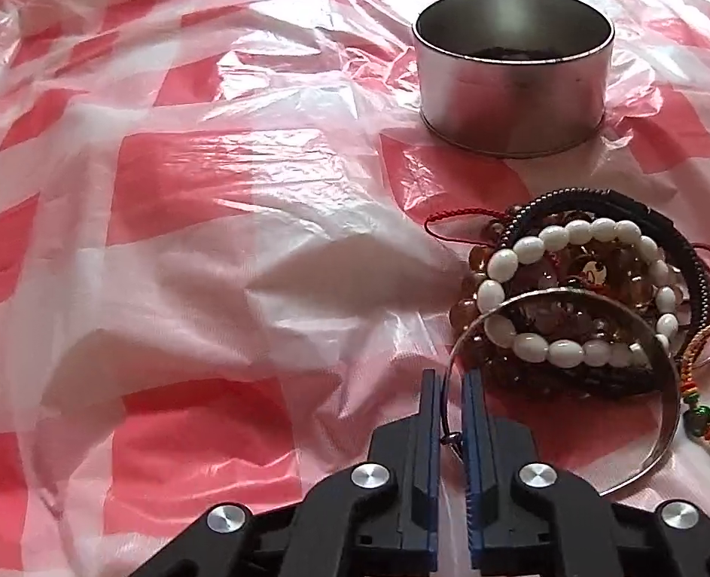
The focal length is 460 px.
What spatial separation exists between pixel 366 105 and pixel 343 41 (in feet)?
0.253

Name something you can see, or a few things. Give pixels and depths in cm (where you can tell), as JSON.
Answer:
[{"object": "thin silver bangle", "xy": [668, 402]}, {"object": "round metal tin", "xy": [515, 77], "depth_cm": 16.3}]

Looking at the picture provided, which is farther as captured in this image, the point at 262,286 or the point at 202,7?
the point at 202,7

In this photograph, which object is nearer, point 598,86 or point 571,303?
point 571,303

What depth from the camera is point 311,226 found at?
0.147m

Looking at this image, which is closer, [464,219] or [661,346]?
[661,346]

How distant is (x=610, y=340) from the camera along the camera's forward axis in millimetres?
119

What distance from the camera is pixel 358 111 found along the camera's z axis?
0.692 feet

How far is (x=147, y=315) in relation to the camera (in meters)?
0.132

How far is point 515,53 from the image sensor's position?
0.717 feet

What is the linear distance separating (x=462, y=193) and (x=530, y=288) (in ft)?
0.190

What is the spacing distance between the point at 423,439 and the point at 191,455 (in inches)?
2.75

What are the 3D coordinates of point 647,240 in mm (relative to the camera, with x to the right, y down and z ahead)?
(97, -16, 133)

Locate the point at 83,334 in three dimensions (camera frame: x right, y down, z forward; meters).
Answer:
(-0.088, 0.015, 0.130)

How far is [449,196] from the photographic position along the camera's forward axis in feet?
0.576

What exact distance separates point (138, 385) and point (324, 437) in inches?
2.33

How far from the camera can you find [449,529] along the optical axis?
10.7cm

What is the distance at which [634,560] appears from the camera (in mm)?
57
